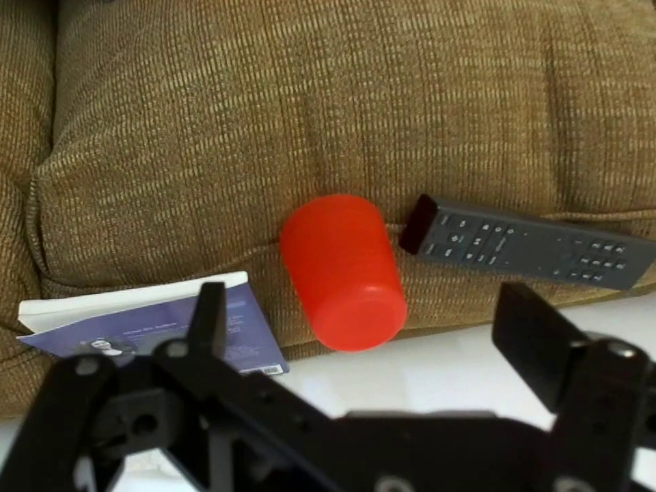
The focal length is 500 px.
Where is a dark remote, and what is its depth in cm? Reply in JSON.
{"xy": [534, 242], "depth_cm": 34.6}
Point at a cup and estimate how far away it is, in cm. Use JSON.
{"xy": [339, 263], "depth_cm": 29.6}
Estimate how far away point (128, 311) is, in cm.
32.2
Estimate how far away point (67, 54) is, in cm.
42.6
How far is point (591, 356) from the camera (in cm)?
11.3
